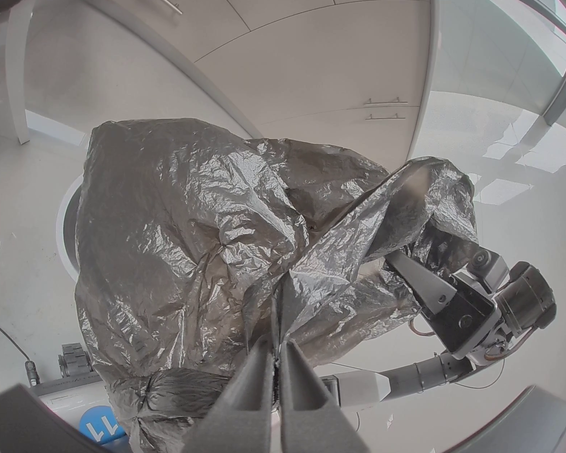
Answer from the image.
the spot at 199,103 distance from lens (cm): 63
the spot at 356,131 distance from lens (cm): 72
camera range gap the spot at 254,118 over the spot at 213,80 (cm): 20
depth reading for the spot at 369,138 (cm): 74
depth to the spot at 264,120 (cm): 75
